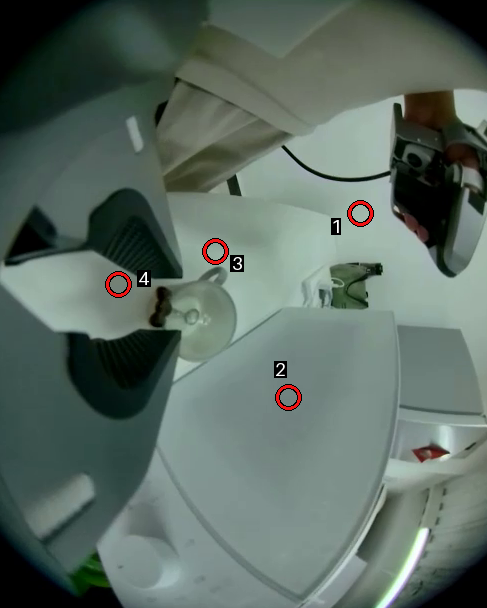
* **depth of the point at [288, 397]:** 13.3 cm
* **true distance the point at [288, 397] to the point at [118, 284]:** 23.5 cm
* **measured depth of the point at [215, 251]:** 25.1 cm
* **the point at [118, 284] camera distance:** 15.9 cm
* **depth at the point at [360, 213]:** 59.9 cm
